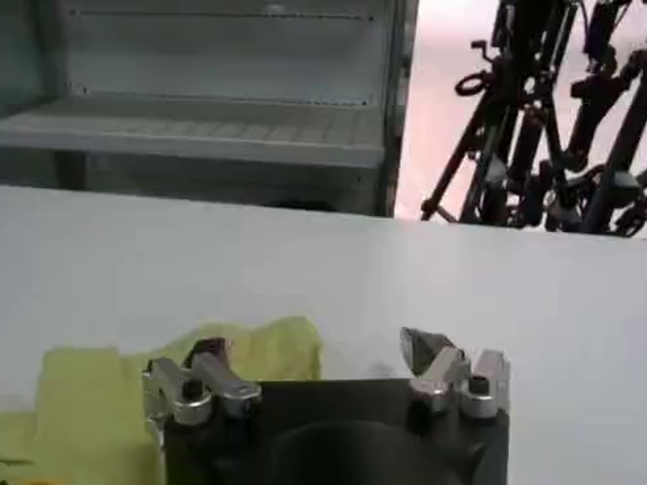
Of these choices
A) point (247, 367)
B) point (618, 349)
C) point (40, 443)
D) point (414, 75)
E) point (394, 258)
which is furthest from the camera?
point (414, 75)

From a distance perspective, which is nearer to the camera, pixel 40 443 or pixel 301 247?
pixel 40 443

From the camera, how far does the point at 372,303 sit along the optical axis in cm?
28.3

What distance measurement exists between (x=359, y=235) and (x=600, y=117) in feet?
2.477

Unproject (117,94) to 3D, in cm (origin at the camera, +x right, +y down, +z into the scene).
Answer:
(-57.3, -41.2, 120.0)

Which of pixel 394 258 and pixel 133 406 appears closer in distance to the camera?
pixel 133 406

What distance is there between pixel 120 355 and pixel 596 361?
0.857 ft

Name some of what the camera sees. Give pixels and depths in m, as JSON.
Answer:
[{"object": "bunched cloth", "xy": [241, 349], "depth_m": 0.234}]

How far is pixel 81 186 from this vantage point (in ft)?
4.247

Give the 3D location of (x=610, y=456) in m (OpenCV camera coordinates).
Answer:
(0.124, 0.092, 0.188)

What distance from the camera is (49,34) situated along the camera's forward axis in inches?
44.80

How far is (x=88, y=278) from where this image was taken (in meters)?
0.297

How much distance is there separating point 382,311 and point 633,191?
93.4 cm

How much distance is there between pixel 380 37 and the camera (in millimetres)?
1062

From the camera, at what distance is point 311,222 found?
389mm

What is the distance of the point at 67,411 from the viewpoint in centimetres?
19.5

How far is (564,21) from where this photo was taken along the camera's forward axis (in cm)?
69.2

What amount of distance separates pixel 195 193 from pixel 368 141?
0.619 meters
